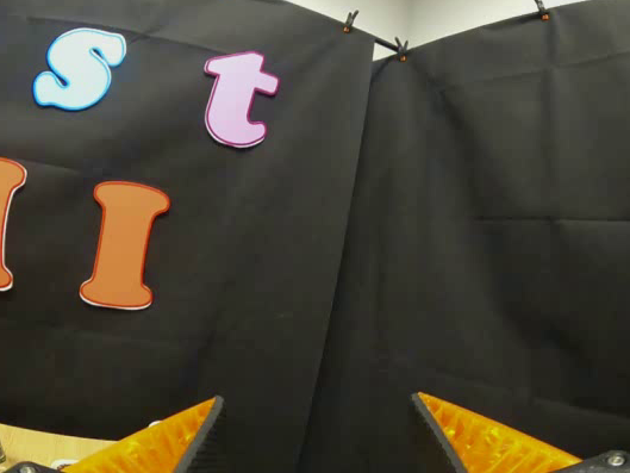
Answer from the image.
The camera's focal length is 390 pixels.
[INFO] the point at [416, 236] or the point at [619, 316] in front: The point at [619, 316].
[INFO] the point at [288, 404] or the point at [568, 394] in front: The point at [568, 394].
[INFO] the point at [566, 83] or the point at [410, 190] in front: The point at [566, 83].
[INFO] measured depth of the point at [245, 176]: 79 cm.
